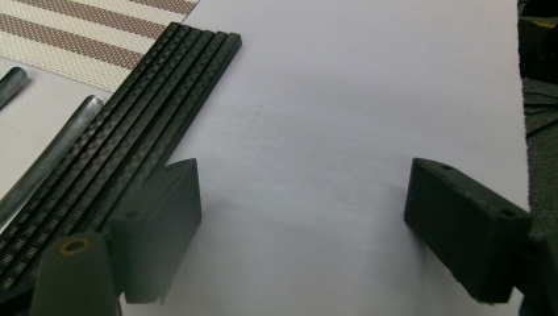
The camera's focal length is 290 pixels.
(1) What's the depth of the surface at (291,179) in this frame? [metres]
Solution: 0.11 metres
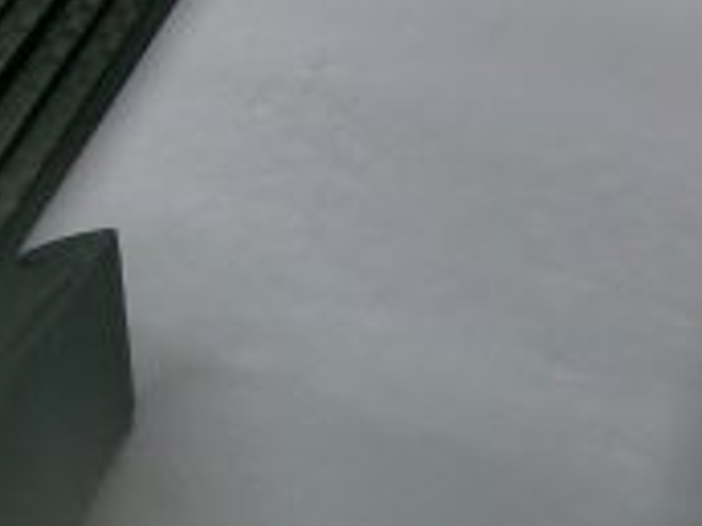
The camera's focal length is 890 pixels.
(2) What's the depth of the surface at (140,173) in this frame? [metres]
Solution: 0.12 metres
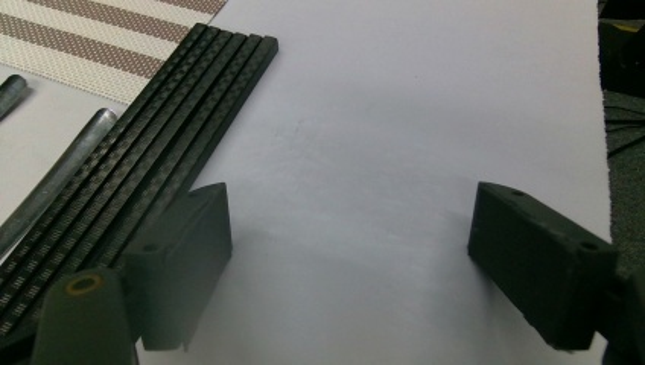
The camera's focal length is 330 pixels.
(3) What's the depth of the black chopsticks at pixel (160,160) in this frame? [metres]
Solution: 0.11 metres
